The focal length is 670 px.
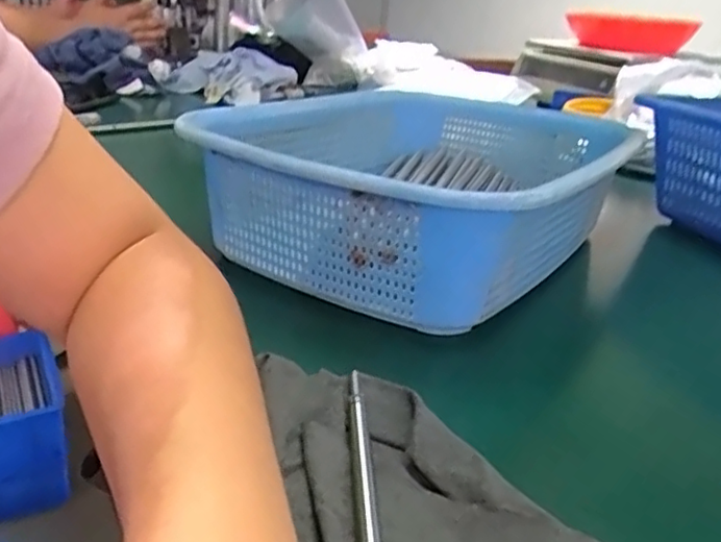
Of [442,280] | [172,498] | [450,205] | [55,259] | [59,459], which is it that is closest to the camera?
[172,498]

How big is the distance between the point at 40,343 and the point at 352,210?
113.5 cm

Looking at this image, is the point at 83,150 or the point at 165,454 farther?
the point at 83,150

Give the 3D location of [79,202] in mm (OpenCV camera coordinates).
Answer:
(-110, -27, 263)

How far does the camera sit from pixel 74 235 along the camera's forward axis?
0.264 metres

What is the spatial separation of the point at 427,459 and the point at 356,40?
3.166 ft

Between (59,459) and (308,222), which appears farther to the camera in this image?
(59,459)

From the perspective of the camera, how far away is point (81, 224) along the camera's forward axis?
265 mm

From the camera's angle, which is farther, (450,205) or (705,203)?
(705,203)

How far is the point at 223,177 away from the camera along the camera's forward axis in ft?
1.314

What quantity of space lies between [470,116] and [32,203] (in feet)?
1.378

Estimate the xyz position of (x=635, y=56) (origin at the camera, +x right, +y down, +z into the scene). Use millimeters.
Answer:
(346, -270, 845)

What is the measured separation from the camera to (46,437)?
3.749 feet

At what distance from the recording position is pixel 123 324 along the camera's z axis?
0.243m

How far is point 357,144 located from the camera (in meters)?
0.572

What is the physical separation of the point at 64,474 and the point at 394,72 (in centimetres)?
90.0

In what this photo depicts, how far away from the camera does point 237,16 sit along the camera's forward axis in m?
1.558

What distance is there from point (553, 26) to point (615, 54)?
14.8cm

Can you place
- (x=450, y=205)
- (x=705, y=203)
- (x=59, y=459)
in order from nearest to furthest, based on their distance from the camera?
(x=450, y=205)
(x=705, y=203)
(x=59, y=459)

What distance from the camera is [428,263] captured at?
34.7 cm

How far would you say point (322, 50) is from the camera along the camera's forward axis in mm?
1103

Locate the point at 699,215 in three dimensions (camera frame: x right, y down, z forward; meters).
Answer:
(0.284, -0.047, 0.562)

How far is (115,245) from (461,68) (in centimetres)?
89.7
